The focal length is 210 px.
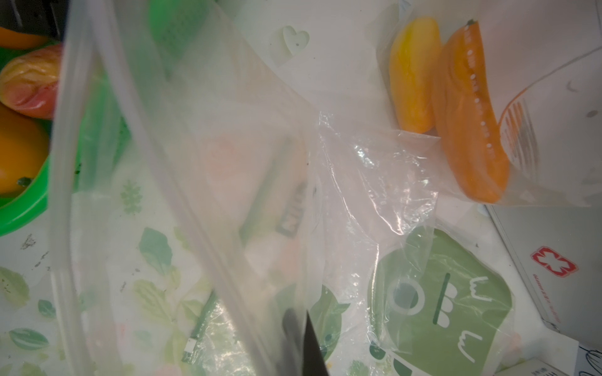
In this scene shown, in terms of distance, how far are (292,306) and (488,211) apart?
0.955ft

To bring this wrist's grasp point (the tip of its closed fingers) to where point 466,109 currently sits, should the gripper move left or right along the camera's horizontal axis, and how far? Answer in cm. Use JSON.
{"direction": "right", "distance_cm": 14.6}

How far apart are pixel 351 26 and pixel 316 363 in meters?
0.331

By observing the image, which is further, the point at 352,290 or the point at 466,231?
the point at 466,231

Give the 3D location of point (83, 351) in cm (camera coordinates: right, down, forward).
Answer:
(-22.6, 15.4, 22.4)

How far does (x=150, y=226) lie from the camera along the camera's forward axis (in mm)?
232

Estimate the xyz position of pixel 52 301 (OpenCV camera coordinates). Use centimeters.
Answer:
(-25.0, 10.0, 21.6)

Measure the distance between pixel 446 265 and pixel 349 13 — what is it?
12.45 inches

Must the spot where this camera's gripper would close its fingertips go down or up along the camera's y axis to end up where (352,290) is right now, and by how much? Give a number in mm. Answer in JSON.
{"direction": "down", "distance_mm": 60}

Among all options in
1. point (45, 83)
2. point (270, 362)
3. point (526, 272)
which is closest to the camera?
point (270, 362)

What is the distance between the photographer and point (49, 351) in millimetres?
215

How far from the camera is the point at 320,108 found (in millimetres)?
262

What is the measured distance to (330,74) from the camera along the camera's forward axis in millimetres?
265

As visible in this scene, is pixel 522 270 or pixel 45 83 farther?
pixel 522 270

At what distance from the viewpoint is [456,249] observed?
25.2 centimetres

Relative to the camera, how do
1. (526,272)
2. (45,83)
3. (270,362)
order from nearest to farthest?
(270,362) < (45,83) < (526,272)

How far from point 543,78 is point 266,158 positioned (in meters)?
0.235

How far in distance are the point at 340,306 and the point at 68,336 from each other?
11.67 inches

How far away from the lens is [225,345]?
24.2 centimetres

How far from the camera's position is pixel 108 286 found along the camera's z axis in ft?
0.743

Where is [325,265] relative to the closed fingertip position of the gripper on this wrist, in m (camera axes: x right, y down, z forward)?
(0.036, 0.029, 0.166)

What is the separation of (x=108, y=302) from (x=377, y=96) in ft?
1.269

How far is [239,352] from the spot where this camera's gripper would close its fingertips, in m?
0.203

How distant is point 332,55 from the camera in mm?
266

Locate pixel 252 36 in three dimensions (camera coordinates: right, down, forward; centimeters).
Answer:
(-5.2, -17.8, 25.1)

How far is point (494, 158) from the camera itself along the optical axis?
0.177 meters
